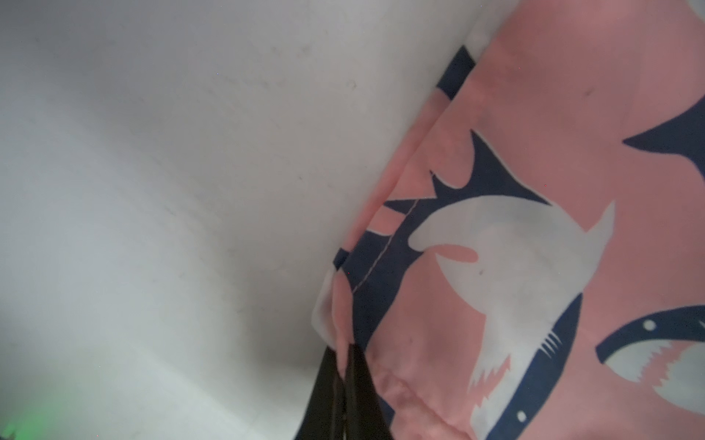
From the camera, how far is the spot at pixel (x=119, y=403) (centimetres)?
approximately 9.2 cm
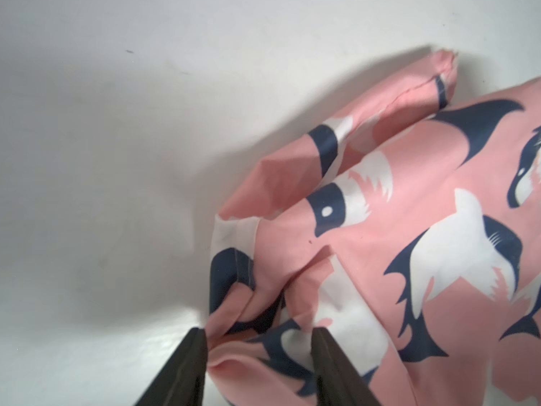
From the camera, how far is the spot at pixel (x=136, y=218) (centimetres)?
approximately 10.4 cm
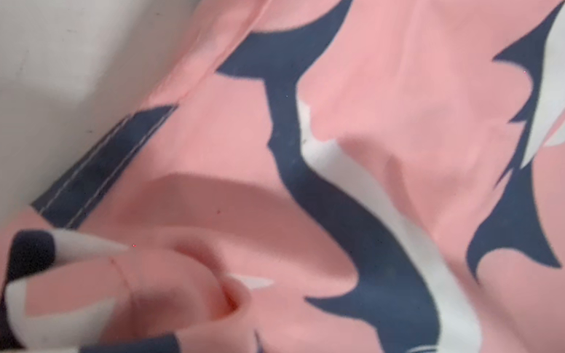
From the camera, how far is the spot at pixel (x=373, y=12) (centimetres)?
approximately 14.2 cm
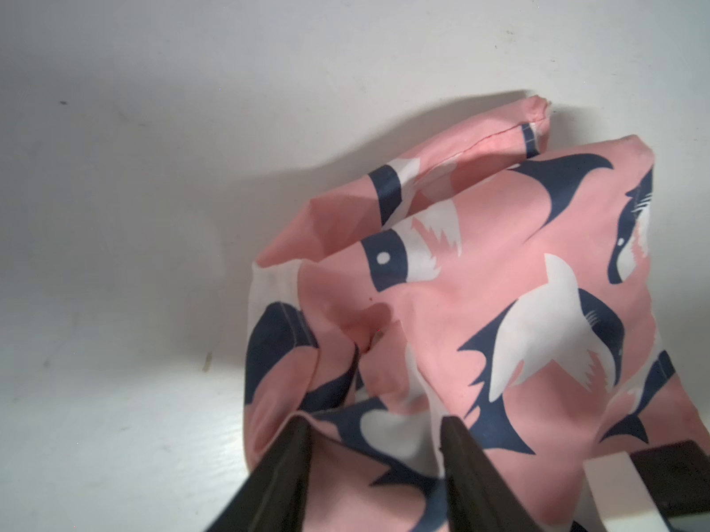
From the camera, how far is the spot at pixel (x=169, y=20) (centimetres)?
approximately 11.7 cm
